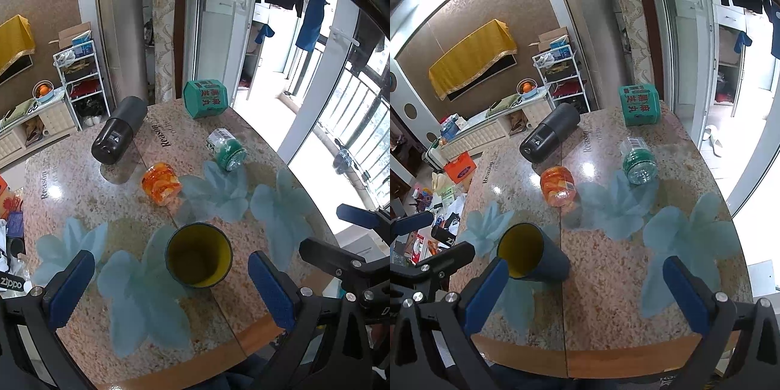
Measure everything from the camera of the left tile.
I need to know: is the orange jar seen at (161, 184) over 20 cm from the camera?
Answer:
Yes
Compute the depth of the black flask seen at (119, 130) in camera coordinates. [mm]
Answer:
Approximately 346 mm
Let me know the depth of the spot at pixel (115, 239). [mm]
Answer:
Approximately 298 mm
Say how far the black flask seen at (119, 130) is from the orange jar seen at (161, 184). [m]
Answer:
Approximately 0.163 m
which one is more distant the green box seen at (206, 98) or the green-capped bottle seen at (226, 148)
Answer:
The green box
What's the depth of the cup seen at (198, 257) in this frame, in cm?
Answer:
Approximately 29.8 cm
